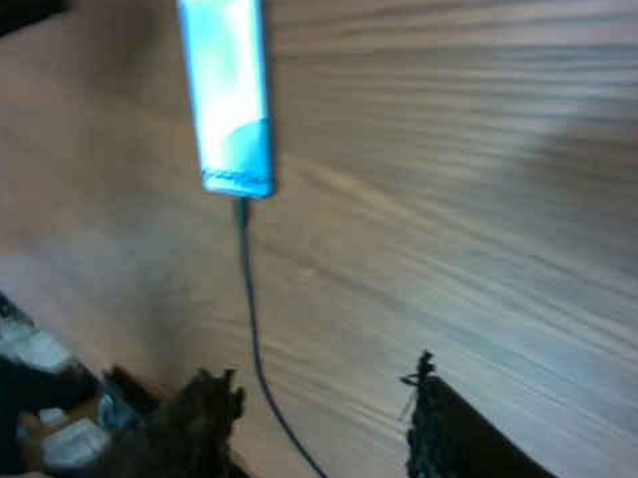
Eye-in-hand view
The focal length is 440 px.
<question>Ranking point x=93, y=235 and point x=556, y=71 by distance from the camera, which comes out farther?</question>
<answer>point x=93, y=235</answer>
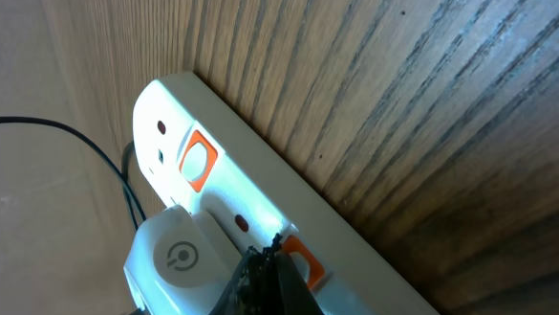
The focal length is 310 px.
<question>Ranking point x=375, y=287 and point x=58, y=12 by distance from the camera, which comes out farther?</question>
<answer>point x=58, y=12</answer>
